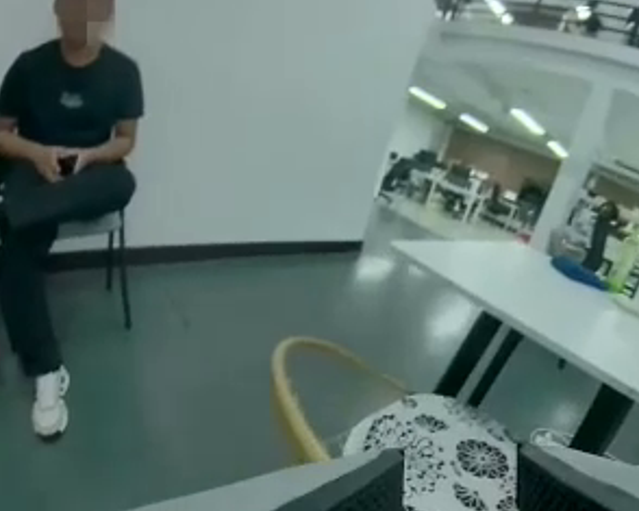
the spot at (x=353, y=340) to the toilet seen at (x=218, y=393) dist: can't see any toilet
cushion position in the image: (x=440, y=431)
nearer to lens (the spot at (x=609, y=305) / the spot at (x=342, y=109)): the spot at (x=609, y=305)
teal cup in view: no
